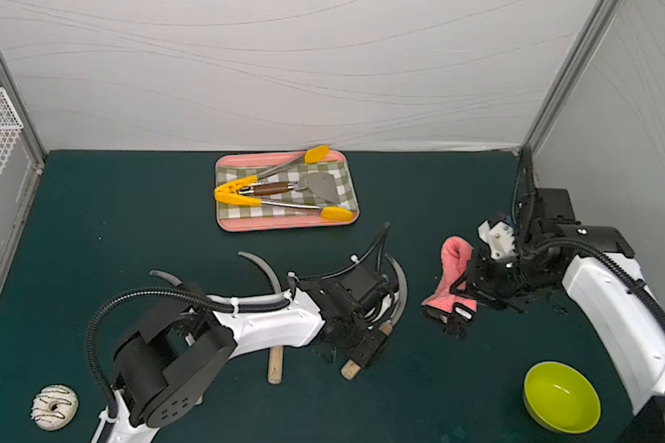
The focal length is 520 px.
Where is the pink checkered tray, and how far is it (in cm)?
(271, 189), 113.4 cm
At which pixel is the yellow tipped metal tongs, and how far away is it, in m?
(228, 192), 1.116 m
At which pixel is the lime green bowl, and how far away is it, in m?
(561, 398), 0.866 m
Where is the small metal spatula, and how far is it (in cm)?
(324, 185), 116.7 cm
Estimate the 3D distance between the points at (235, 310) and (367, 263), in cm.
27.6
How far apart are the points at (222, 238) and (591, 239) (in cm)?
68.8
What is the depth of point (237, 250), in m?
1.060
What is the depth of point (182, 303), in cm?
53.8
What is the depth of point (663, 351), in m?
0.467
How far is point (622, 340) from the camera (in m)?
0.503
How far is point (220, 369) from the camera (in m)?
0.520
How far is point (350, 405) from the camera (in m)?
0.858
